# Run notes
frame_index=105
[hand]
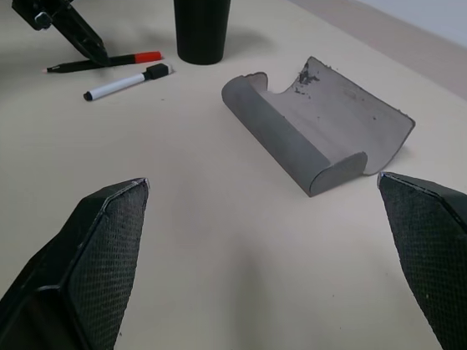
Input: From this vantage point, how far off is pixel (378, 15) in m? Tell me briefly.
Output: The camera depth at pixel (378, 15) is 0.700 metres.
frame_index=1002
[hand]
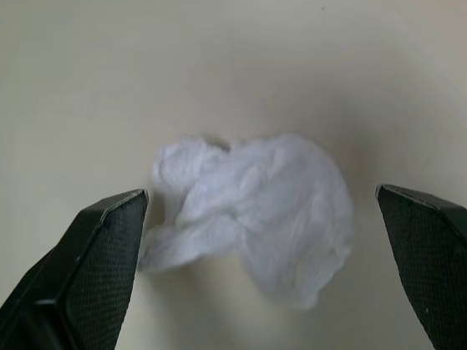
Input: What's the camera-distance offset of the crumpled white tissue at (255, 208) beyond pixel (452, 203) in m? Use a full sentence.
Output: The crumpled white tissue at (255, 208) is farther from the camera than pixel (452, 203) by 0.031 metres.
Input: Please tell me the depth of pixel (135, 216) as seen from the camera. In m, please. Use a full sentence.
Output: The distance from the camera to pixel (135, 216) comes out to 0.090 metres.
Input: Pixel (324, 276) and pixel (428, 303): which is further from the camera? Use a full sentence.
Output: Looking at pixel (324, 276) and pixel (428, 303), the one further back is pixel (324, 276).
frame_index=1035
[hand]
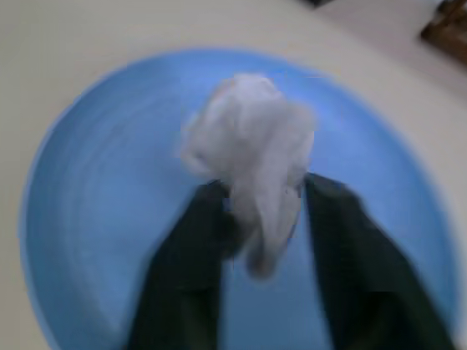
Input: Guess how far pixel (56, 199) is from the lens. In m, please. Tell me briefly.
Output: Pixel (56, 199) appears at a camera distance of 0.144 metres.
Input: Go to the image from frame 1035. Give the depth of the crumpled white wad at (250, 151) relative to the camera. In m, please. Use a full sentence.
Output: The distance from the camera to the crumpled white wad at (250, 151) comes out to 0.090 metres.
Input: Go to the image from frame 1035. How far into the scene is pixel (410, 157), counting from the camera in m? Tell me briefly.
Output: The z-distance from the camera to pixel (410, 157) is 0.215 metres.
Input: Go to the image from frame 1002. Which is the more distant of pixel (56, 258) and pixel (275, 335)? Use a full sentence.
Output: Measured from the camera, the farther of pixel (56, 258) and pixel (275, 335) is pixel (275, 335).
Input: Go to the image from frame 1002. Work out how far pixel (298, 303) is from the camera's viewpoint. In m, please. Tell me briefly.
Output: Judging by eye, pixel (298, 303) is 0.107 metres from the camera.
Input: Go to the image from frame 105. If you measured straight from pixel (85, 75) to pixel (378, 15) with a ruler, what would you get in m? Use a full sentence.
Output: Measured point to point, pixel (85, 75) and pixel (378, 15) are 0.626 metres apart.
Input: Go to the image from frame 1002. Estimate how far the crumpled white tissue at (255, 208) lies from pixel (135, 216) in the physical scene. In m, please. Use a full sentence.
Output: The distance separating pixel (135, 216) and the crumpled white tissue at (255, 208) is roughly 0.037 metres.
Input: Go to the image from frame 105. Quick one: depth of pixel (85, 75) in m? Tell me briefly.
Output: The depth of pixel (85, 75) is 0.367 metres.
